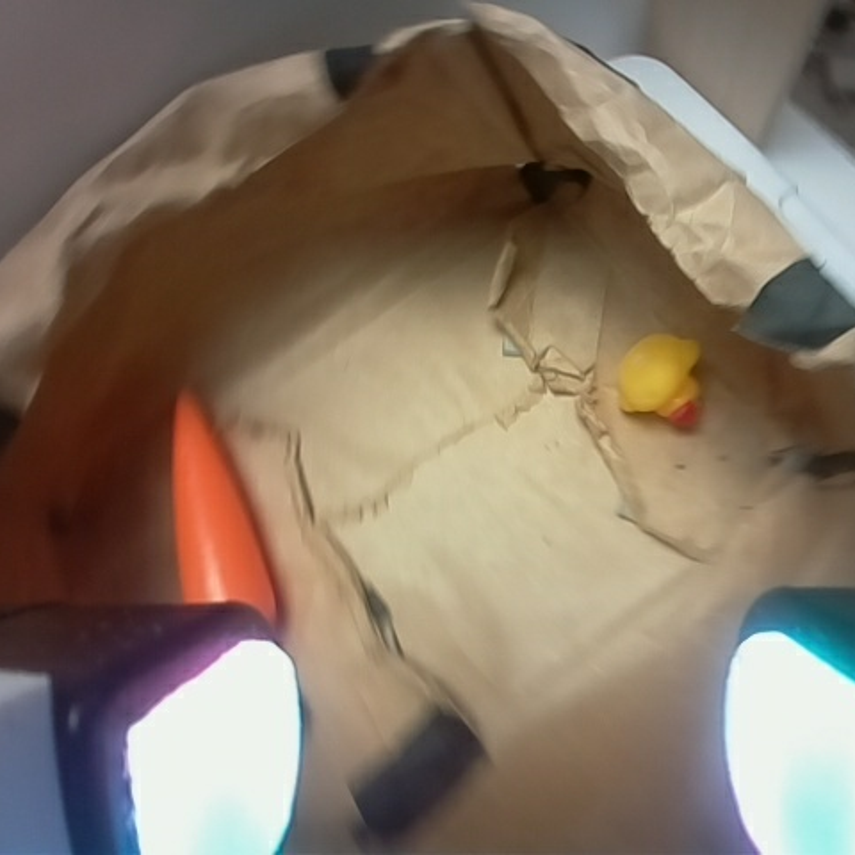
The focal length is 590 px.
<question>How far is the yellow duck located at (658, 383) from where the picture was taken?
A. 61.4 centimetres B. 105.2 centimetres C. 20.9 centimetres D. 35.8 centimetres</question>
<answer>C</answer>
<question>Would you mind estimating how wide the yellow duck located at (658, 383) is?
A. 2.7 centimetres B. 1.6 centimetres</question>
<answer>A</answer>
